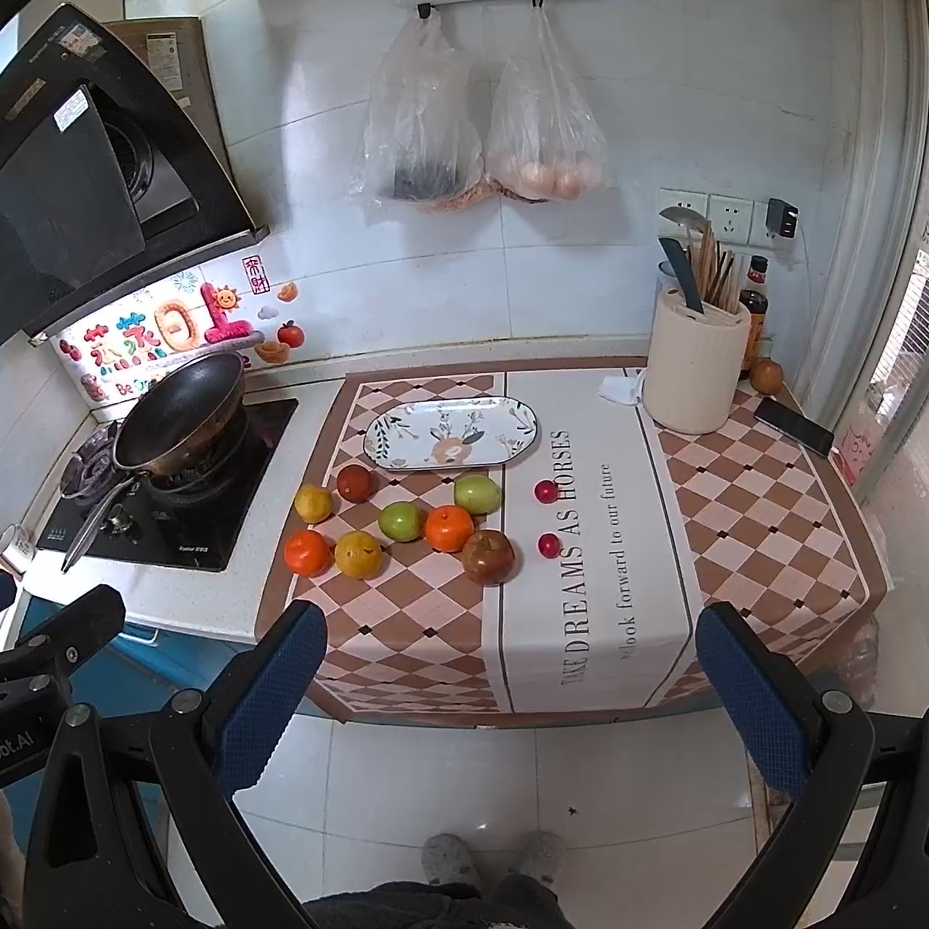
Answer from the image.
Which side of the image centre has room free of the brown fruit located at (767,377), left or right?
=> left
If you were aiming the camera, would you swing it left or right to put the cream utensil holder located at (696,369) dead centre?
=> right
